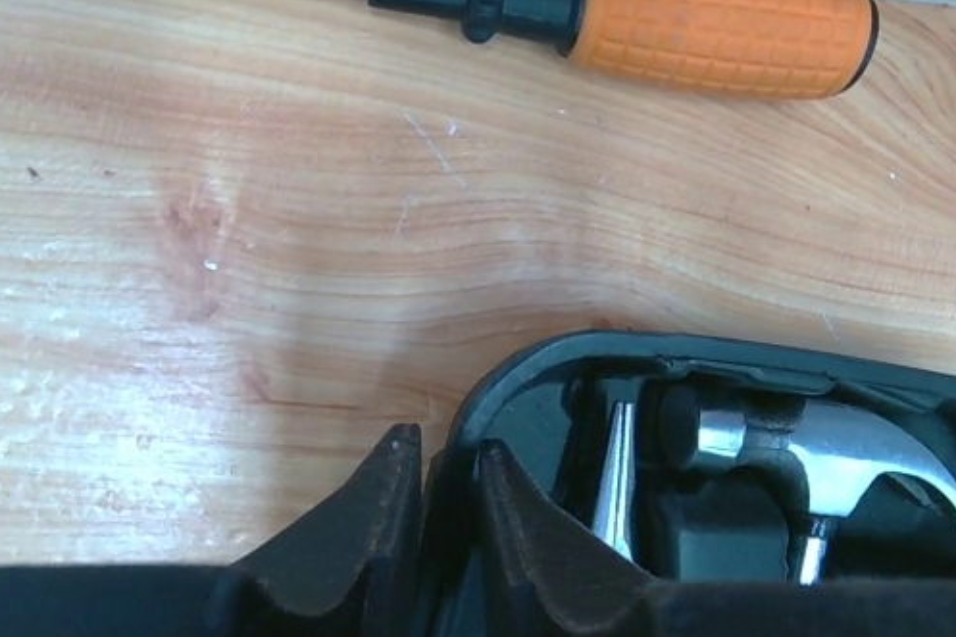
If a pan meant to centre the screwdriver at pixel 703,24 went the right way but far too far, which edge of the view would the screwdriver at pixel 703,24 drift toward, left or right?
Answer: left
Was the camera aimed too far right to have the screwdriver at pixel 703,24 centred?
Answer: no
